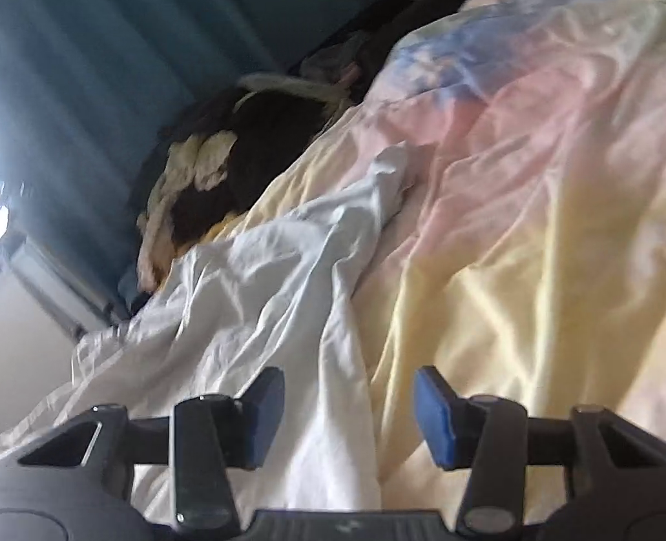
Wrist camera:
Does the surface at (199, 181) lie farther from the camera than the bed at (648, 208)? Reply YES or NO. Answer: YES
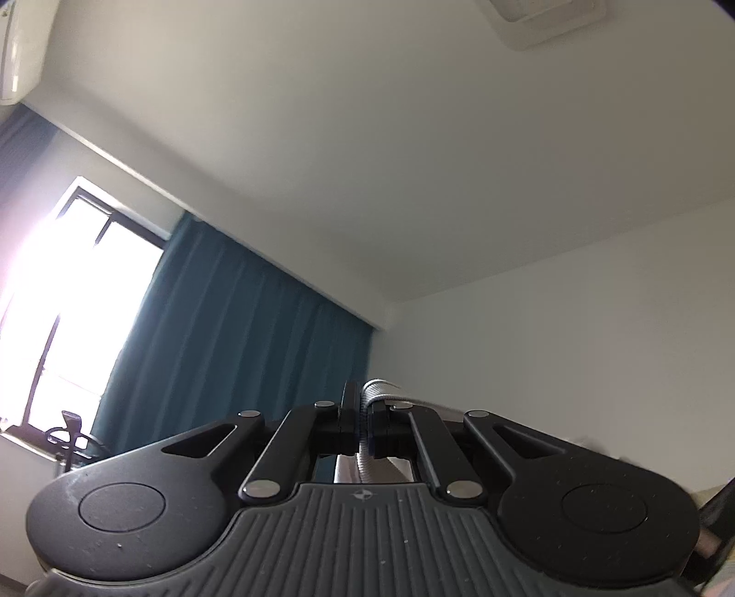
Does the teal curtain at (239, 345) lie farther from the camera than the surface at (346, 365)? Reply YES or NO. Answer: NO
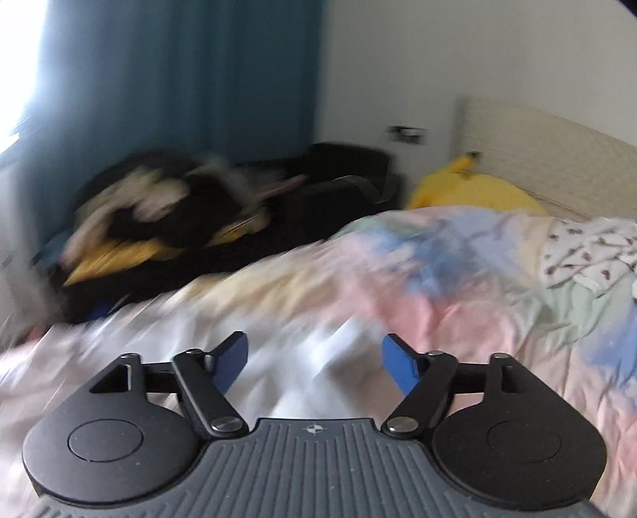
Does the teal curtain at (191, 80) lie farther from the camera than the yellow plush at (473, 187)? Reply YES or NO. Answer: YES
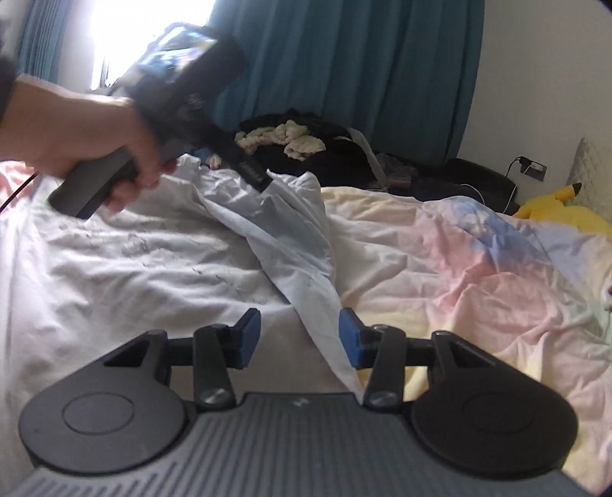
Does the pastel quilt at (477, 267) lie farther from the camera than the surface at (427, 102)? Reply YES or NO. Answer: NO
